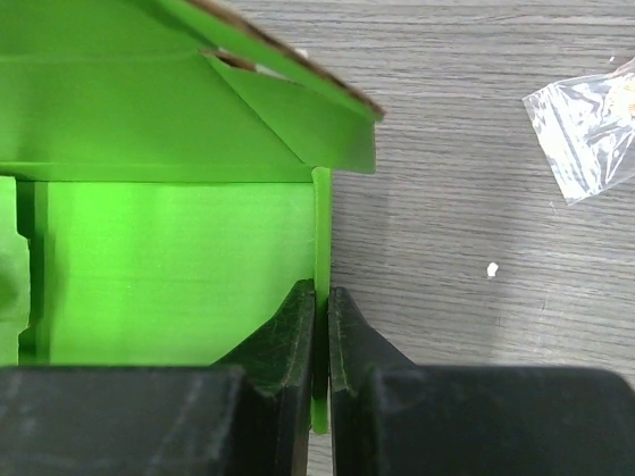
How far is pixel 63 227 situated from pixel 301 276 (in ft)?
0.33

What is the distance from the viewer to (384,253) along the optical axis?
161 millimetres

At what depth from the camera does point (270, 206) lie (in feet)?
0.55

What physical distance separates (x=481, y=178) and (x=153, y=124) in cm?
10.9

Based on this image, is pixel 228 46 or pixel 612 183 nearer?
pixel 228 46

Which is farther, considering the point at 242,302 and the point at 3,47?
the point at 242,302

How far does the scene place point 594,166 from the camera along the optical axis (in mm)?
149

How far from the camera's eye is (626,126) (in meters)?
0.15

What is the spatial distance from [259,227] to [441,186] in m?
0.07

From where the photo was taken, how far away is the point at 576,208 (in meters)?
0.15

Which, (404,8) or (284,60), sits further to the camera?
(404,8)

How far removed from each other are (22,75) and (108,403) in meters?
0.08

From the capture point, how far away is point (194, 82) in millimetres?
80

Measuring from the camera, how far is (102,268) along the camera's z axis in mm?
178

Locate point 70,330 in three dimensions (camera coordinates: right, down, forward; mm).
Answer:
(-97, 36, 177)

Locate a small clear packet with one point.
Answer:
(611, 113)

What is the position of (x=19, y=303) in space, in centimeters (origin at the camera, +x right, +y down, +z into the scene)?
(-10.6, 2.3, 15.9)

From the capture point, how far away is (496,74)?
15.7cm
